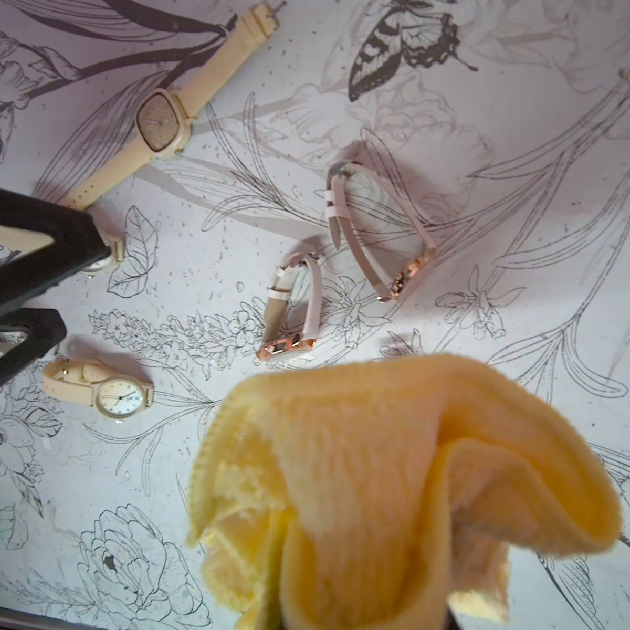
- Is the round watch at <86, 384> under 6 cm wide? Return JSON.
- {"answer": true}
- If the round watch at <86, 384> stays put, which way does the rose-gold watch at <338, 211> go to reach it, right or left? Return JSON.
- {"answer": "left"}
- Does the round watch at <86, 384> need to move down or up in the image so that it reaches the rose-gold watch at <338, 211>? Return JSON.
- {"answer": "up"}
